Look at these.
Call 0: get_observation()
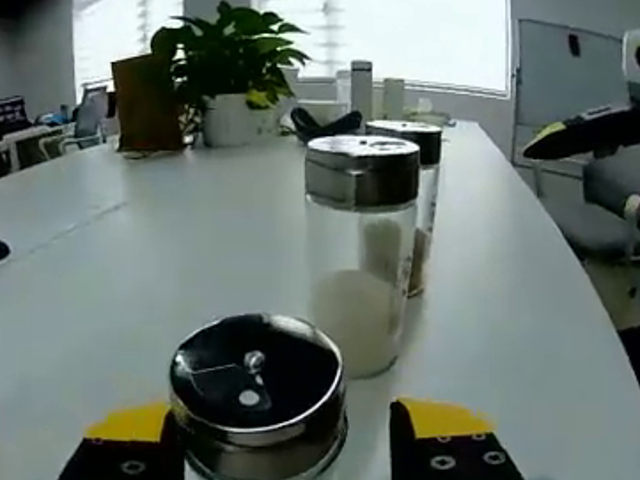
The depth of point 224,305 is 10.1 inches.
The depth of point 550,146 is 10.8 inches.
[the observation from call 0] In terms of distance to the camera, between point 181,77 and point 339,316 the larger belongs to point 181,77.
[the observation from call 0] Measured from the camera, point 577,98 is 60.0 inches away.
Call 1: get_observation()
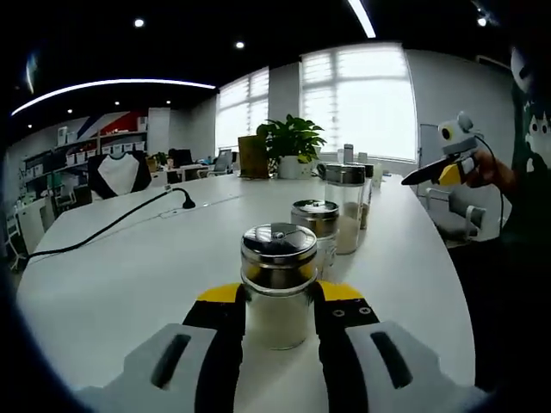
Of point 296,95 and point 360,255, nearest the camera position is point 360,255.
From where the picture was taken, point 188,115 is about 180.4 inches away.
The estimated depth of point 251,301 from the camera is 3.6 inches.
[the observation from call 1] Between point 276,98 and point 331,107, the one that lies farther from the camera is point 276,98.
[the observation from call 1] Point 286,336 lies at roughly 3.8 inches from the camera.
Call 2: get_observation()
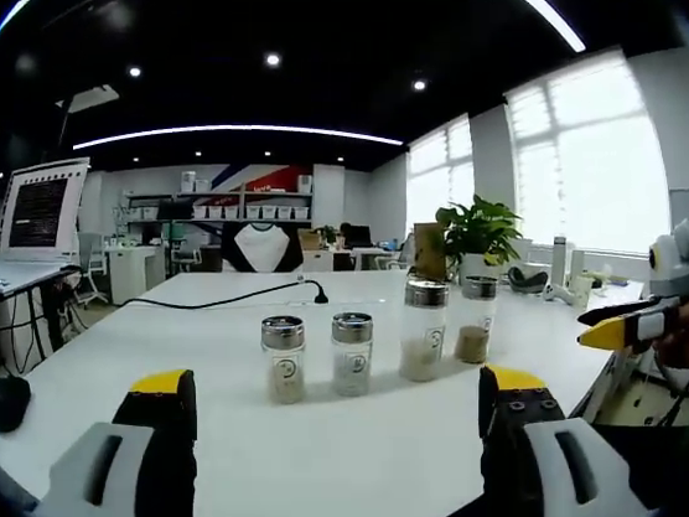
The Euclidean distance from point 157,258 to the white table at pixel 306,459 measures 164.5 inches.
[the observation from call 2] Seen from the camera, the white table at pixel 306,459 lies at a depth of 6.3 inches.
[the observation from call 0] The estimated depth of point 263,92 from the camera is 33.6 inches.
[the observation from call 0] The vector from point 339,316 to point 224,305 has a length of 4.4 inches.
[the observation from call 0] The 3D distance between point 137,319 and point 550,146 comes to 14.2 inches.
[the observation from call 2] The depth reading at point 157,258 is 127.6 inches.
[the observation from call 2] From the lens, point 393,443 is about 7.2 inches away.
